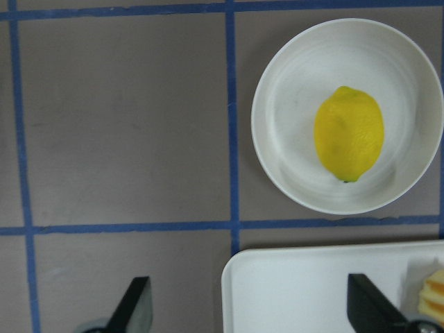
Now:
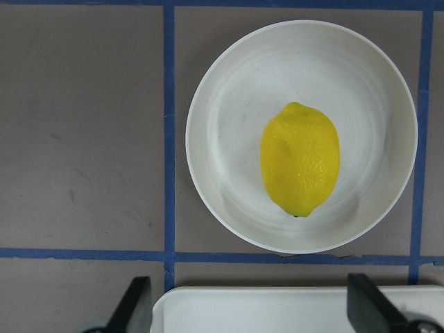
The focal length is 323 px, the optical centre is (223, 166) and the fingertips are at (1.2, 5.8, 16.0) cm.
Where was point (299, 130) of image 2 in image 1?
[352, 108]
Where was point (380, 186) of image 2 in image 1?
[413, 154]
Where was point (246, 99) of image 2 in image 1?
[297, 87]
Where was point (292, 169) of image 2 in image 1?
[347, 139]
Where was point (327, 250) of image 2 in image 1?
[371, 210]
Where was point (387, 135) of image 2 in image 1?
[417, 111]
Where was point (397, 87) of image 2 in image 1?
[425, 70]
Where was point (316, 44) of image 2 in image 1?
[355, 38]
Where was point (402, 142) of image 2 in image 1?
[431, 117]
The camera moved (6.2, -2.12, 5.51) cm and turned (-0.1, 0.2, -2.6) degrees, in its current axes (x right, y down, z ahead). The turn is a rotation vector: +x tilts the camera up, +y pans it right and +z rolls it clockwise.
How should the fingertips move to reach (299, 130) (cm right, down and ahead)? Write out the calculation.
Same point in image 1: (352, 108)
Lens distortion: small
Without the rotation = (352, 108) rotated by (0.1, -0.2, 2.6) degrees = (353, 113)
Disparity in x = 353 - 299 = 54 px
Pixels from centre = 353 - 223 = 130 px
Depth = (focal length * move right - pixels from centre * move ahead) / disparity = (323 * 6.2 - 130 * 5.51) / 54 = (2002.6 - 716.3) / 54 = 1286.3 / 54 = 23.8 cm
Right of the camera = (x - centre x) * depth / focal length = (299 - 223) * 23.8 / 323 = 5.6 cm
Down from the camera = (y - centre y) * depth / focal length = (130 - 166) * 23.8 / 323 = -2.7 cm
From the fingertips = (right, down, depth) - fingertips = (5.6, -2.7, 23.8) - (1.2, 5.8, 16.0) = (4.4, -8.5, 7.8) cm
Would the fingertips close on that exact spot? no
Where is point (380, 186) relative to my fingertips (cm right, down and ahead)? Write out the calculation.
Same point in image 1: (413, 154)
Lens distortion: small
Without the rotation = (413, 154) rotated by (0.1, -0.2, 2.6) degrees = (412, 162)
Disparity in x = 412 - 380 = 32 px
Pixels from centre = 412 - 223 = 189 px
Depth = (focal length * move right - pixels from centre * move ahead) / disparity = (323 * 6.2 - 189 * 5.51) / 32 = (2002.6 - 1041.39) / 32 = 961.21 / 32 = 30.0 cm
Right of the camera = (x - centre x) * depth / focal length = (380 - 223) * 30.0 / 323 = 14.6 cm
Down from the camera = (y - centre y) * depth / focal length = (186 - 166) * 30.0 / 323 = 1.9 cm
From the fingertips = (right, down, depth) - fingertips = (14.6, 1.9, 30.0) - (1.2, 5.8, 16.0) = (13.4, -3.9, 14.0) cm
Would the fingertips close on that exact spot? no
